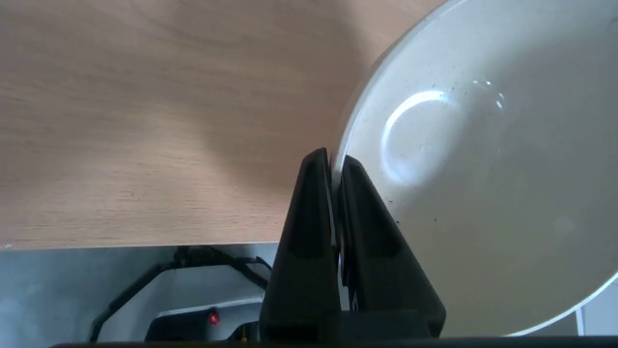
Tell me whether the large cream bowl at [483, 174] is closer to the camera than the point at [605, 119].
A. No
B. Yes
Answer: A
farther from camera: the point at [430, 98] or the point at [62, 236]?
A. the point at [430, 98]
B. the point at [62, 236]
Answer: B
Find out if the point at [520, 120] is farther than 400 millimetres from the camera
A. No
B. Yes
Answer: A
At what distance from the camera does the point at [558, 250] appear?
A. 97 millimetres
B. 152 millimetres
C. 240 millimetres
D. 379 millimetres
Answer: B
